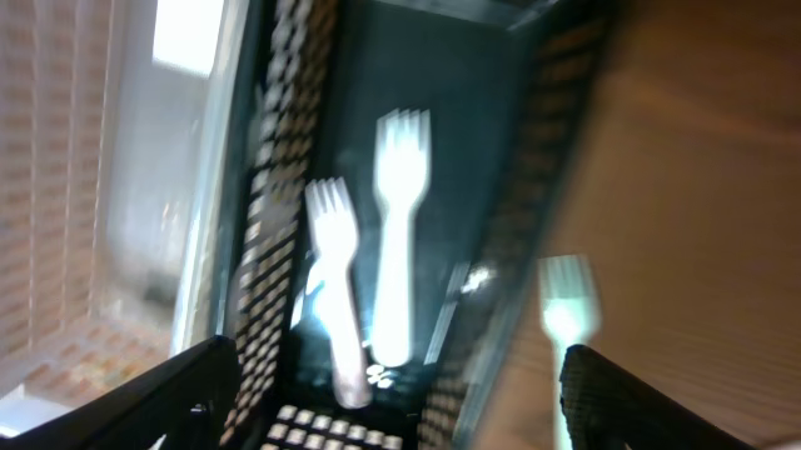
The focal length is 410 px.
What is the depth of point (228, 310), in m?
0.183
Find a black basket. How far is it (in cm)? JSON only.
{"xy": [348, 60], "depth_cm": 22.1}
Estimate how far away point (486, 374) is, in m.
0.189
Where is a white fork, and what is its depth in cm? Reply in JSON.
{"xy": [332, 218], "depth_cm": 24.4}
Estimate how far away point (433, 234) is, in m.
0.243
